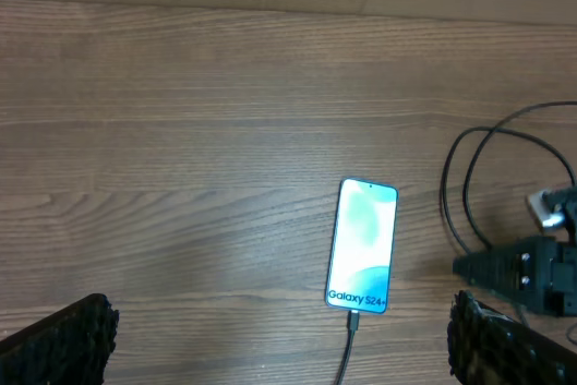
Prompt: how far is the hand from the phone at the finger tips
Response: 36.0 centimetres

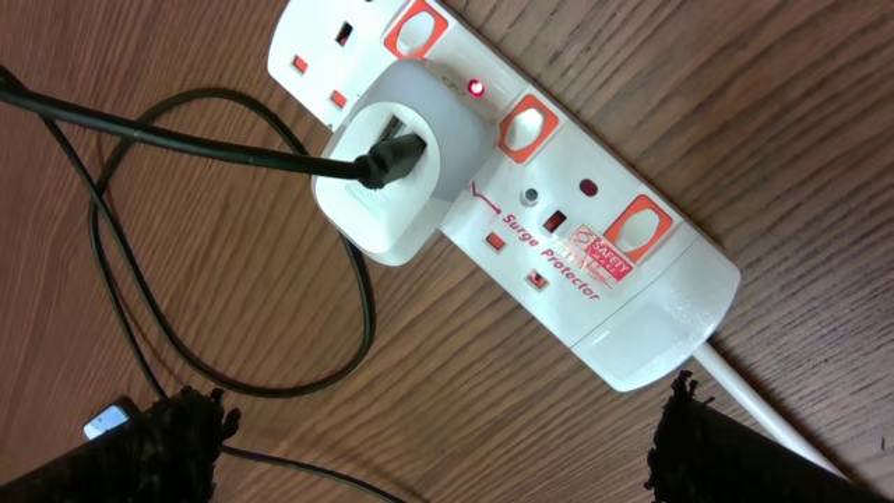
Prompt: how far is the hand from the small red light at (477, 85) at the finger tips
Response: 11.7 centimetres

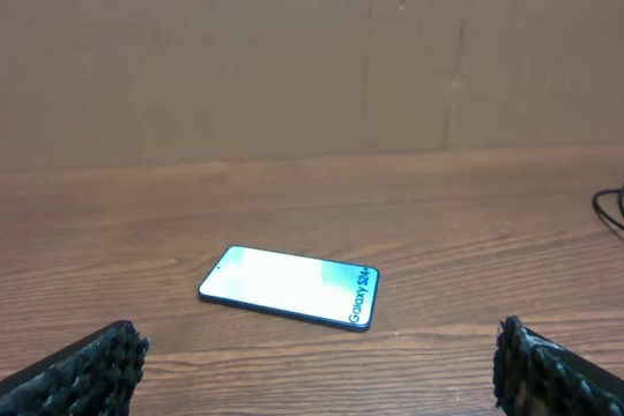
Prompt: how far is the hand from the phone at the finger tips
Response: 24.7 centimetres

